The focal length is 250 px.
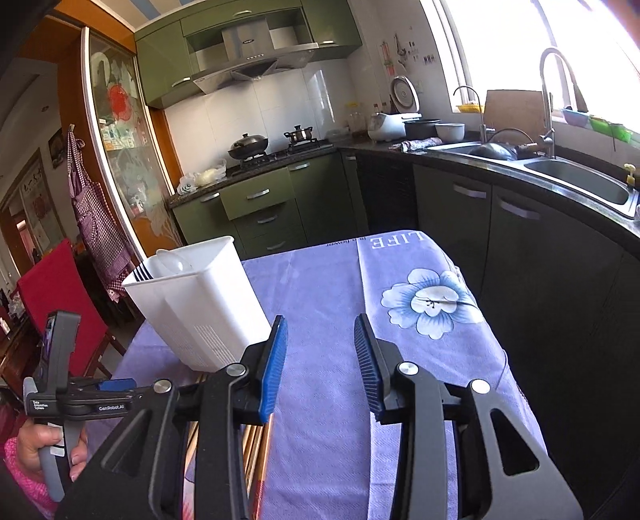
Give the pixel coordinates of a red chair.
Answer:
(52, 296)

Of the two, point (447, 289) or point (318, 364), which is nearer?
point (318, 364)

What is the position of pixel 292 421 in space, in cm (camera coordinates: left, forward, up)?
(2.5, 20.8, -15.7)

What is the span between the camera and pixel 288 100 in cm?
180.9

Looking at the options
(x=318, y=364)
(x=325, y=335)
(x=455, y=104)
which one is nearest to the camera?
(x=318, y=364)

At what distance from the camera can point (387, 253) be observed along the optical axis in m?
0.425

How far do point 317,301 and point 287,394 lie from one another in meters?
0.153

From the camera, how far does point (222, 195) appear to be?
1.451 meters

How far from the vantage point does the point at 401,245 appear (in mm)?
436

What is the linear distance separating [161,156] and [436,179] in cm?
186.2

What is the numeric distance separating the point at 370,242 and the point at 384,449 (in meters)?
0.375

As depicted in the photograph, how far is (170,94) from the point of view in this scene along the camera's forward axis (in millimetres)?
1279

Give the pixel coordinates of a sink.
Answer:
(580, 188)

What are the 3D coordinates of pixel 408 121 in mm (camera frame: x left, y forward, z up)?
(-481, 1090, 759)

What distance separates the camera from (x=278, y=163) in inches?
60.35

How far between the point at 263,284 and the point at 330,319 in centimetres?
16.6

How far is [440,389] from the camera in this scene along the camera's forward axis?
0.069m

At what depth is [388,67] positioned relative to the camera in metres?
1.350

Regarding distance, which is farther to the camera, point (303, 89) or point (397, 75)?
point (303, 89)
